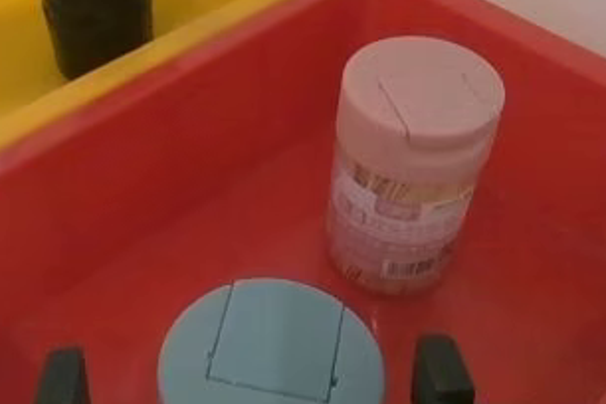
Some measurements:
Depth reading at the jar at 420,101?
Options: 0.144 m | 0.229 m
0.229 m
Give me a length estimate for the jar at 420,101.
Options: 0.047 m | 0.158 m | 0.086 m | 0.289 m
0.086 m
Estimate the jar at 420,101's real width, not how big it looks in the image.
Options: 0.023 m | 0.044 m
0.044 m
